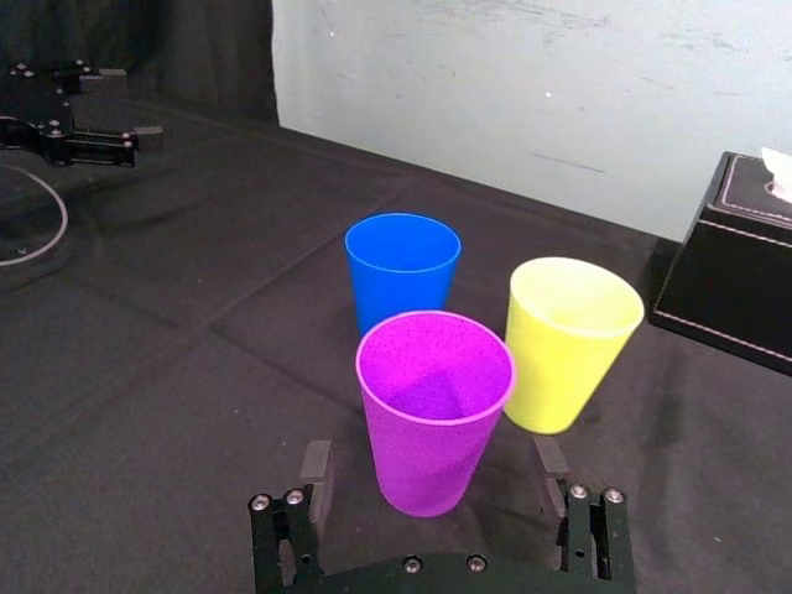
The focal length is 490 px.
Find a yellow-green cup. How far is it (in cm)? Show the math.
Pixel: (576, 312)
Edges: (566, 429), (579, 260)
Apparent span = sqrt((579 - 566)^2 + (429 - 260)^2) = 169 px
Real span ≈ 9.3 cm
Distance = focal length * real span / apparent span = 490 * 9.3 / 169 = 27.0 cm
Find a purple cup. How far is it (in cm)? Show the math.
Pixel: (436, 371)
Edges: (380, 486), (460, 316)
Apparent span = sqrt((460 - 380)^2 + (486 - 316)^2) = 188 px
Real span ≈ 8.7 cm
Distance = focal length * real span / apparent span = 490 * 8.7 / 188 = 22.7 cm
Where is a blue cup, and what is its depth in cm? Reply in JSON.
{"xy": [402, 254], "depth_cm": 30.8}
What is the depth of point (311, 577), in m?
0.131
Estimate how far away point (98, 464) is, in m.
0.238
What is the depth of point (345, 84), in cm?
88.1
